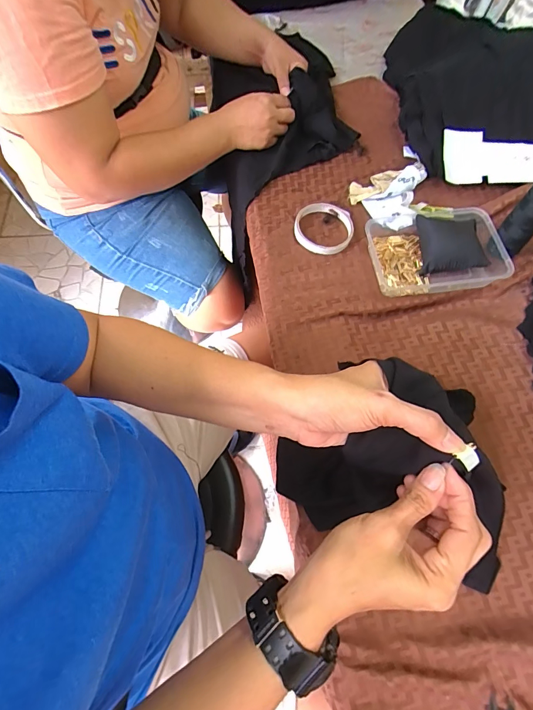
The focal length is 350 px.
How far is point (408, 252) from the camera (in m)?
0.473
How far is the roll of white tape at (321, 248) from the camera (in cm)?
51.9
